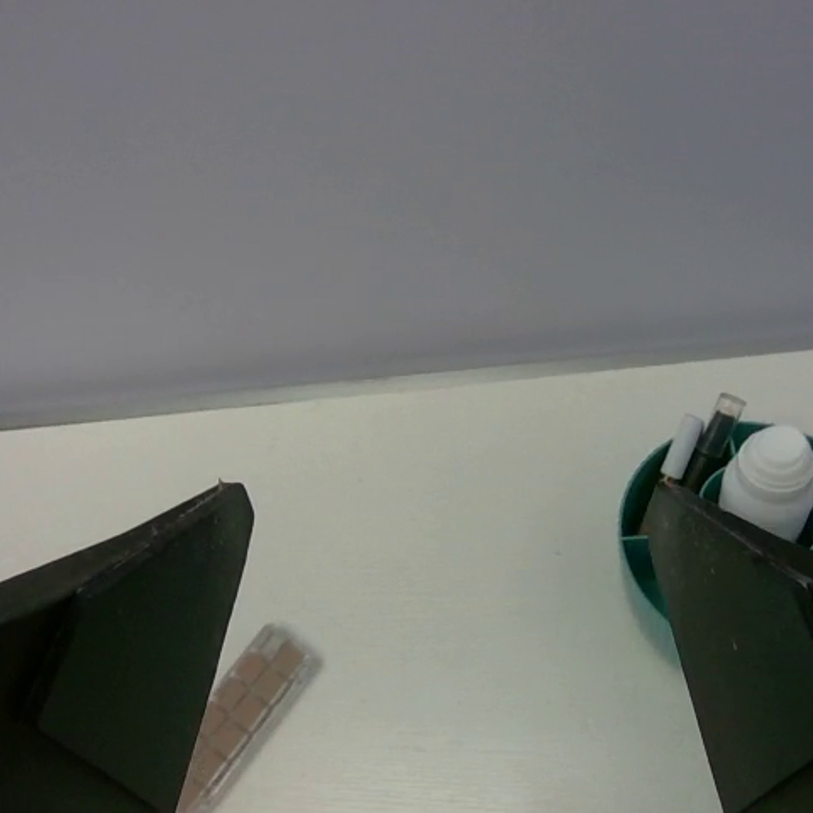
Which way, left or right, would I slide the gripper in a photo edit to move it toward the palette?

left

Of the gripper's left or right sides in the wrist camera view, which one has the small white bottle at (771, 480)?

right

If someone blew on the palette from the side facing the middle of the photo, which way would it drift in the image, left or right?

left

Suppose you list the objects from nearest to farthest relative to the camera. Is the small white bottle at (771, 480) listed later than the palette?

no

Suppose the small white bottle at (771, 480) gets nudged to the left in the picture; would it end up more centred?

yes

